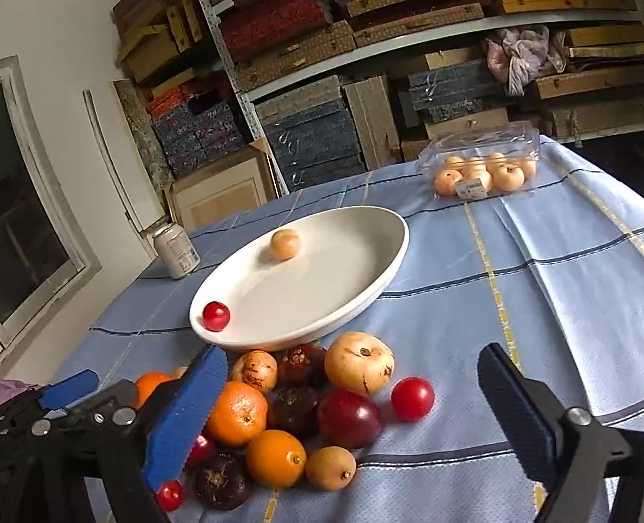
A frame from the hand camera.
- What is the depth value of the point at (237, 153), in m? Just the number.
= 1.44
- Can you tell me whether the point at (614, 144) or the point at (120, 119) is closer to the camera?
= point at (614, 144)
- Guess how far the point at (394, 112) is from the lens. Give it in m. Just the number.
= 1.31
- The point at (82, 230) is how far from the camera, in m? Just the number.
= 1.22
